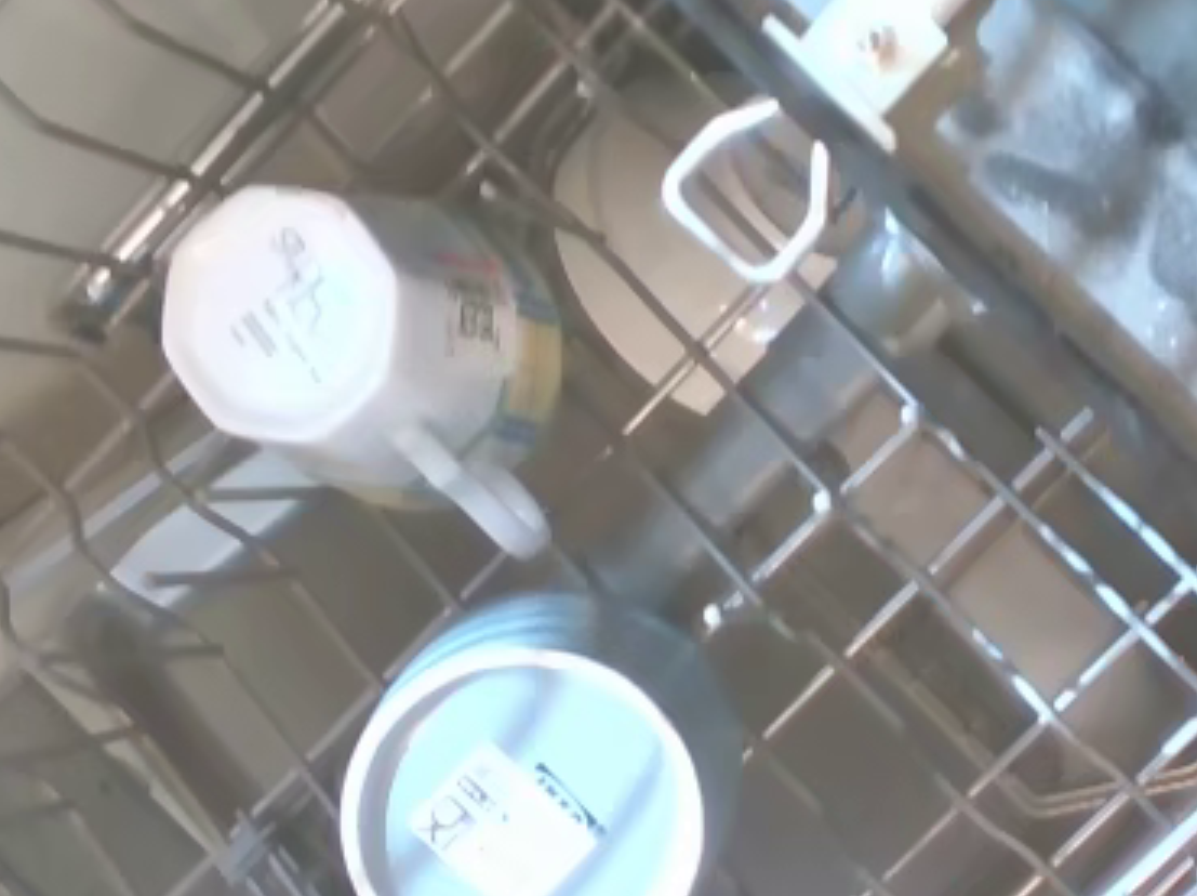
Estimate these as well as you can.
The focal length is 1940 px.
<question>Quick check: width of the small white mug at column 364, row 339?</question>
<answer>roughly 10.0cm</answer>
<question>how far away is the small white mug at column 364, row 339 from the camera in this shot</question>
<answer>The small white mug at column 364, row 339 sits about 43.7cm away.</answer>
